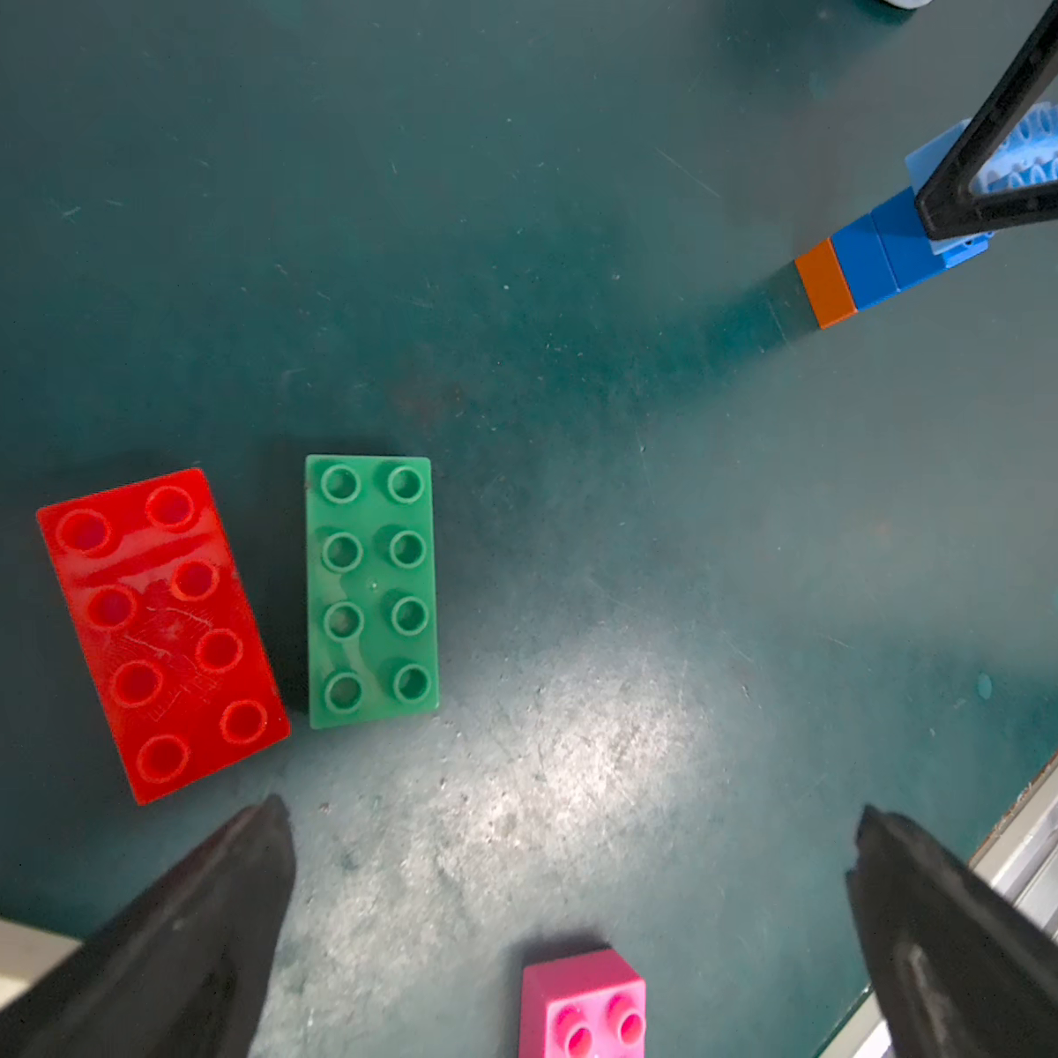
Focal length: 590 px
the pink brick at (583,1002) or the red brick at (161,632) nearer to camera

The red brick

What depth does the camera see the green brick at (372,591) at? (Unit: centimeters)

15.1 cm

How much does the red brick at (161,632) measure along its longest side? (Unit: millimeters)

63 mm

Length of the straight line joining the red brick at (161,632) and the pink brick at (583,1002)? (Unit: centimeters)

14.0 cm

